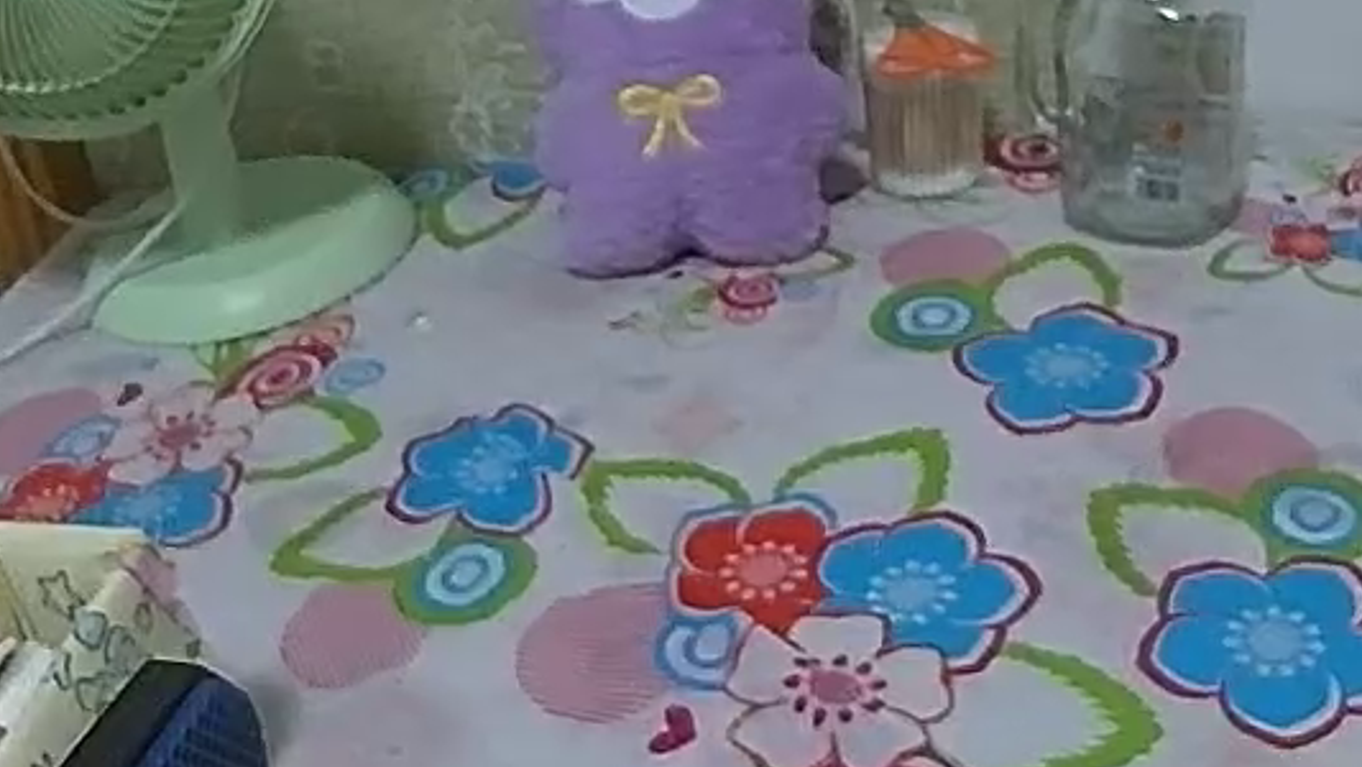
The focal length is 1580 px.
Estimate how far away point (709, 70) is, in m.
0.672
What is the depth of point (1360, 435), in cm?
53.9
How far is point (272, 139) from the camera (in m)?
0.820
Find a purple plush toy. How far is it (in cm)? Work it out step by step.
Position in the image: (688, 123)
Opposite edges: (539, 44), (809, 22)
Size in the image = √((809 - 539)² + (44 - 22)²) = 271 px
Real size ≈ 12.2 cm
Distance from the camera = focal length × real size / size in the image = 1580 × 12.2 / 271 = 71.1 cm
